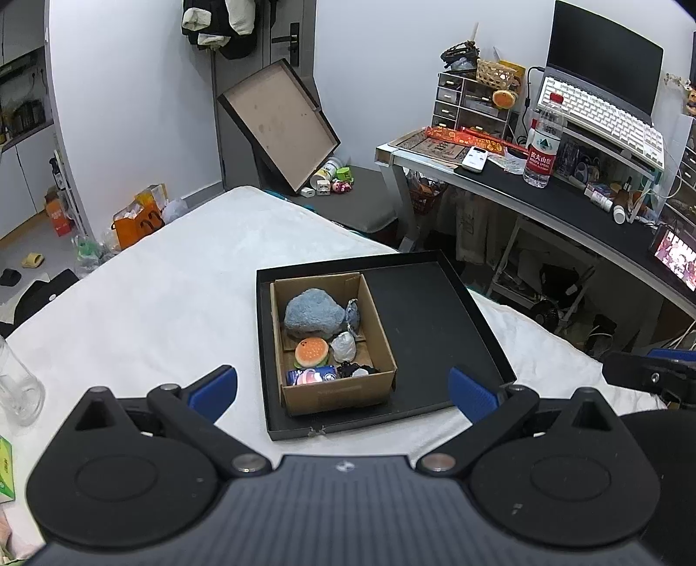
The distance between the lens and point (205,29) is 97.9cm.
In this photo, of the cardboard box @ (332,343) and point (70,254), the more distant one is point (70,254).
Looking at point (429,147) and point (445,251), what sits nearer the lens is point (429,147).
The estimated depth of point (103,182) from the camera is 125.2cm.
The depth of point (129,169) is 134.4cm.
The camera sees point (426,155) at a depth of 65.8cm.
